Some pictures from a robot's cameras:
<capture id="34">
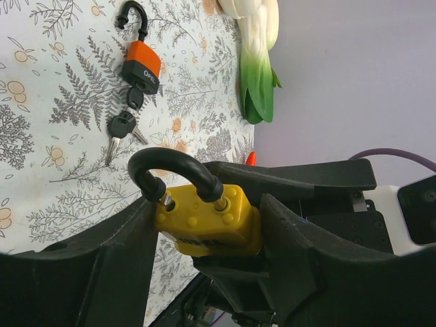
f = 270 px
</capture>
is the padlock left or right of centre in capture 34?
left

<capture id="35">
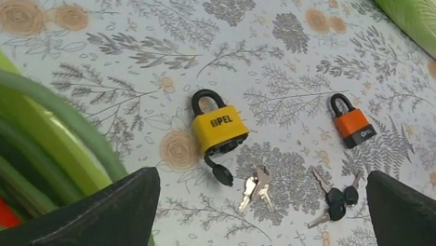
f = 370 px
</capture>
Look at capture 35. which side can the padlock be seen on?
right

